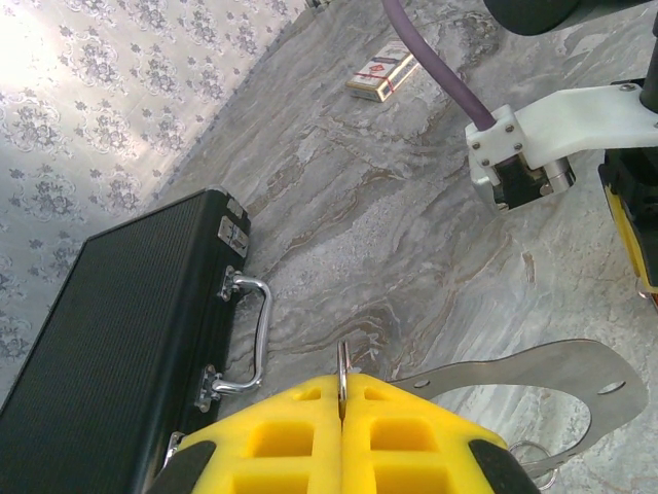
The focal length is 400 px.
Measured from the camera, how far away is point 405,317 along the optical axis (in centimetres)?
29.3

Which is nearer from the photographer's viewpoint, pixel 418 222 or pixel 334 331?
pixel 334 331

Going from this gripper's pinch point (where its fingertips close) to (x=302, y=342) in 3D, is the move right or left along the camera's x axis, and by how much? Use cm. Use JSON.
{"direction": "left", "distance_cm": 2.6}

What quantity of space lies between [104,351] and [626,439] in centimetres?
36.0

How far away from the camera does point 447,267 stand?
0.984 feet

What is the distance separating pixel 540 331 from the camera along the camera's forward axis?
0.802ft

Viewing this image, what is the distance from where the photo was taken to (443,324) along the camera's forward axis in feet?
0.909

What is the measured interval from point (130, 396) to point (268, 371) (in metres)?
0.101

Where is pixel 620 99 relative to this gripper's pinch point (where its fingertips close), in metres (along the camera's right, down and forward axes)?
(0.117, -0.096, 0.071)

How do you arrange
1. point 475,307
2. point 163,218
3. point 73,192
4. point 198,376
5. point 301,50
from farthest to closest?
1. point 301,50
2. point 73,192
3. point 163,218
4. point 198,376
5. point 475,307

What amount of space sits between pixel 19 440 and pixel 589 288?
0.431m

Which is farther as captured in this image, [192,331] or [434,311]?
[192,331]

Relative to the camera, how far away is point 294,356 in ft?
1.047

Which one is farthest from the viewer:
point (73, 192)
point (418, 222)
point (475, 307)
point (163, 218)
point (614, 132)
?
point (73, 192)

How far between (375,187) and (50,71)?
0.432m

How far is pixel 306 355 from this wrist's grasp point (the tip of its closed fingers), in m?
0.228

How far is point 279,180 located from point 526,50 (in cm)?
28.9

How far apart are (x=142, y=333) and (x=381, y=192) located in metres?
0.238

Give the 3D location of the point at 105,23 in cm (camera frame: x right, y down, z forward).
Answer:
(-30.3, -29.7, 52.9)

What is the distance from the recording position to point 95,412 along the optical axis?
29.4 centimetres

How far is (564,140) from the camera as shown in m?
0.160

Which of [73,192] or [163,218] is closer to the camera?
[163,218]

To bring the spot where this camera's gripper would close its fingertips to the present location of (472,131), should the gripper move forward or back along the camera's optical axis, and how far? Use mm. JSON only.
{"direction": "forward", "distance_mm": 76}

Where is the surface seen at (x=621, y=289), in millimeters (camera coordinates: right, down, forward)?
(170, 25, 236)

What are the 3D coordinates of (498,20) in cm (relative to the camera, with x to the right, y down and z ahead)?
(5.3, -7.3, 12.8)

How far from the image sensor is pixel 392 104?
44.8 centimetres

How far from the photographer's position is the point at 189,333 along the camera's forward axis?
309 mm
